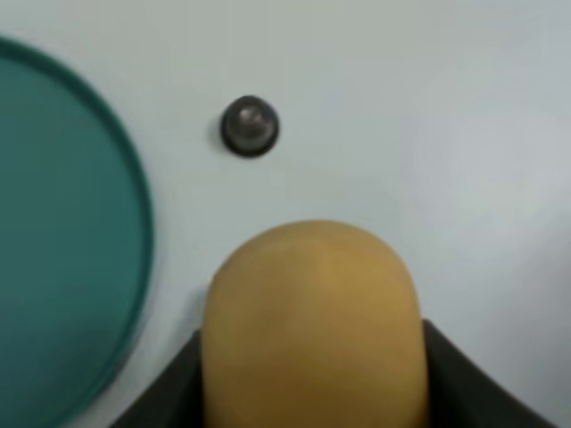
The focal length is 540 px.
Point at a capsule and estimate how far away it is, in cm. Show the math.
Pixel: (250, 126)
Edges: (228, 106), (270, 148)
Size in the image = √((270 − 228)² + (148 − 106)²) = 59 px
Actual size ≈ 3.5 cm
Depth = focal length × actual size / size in the image = 540 × 3.5 / 59 = 32.0 cm
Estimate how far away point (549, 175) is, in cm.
33.8
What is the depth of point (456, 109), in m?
0.342
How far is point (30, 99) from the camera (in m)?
0.313
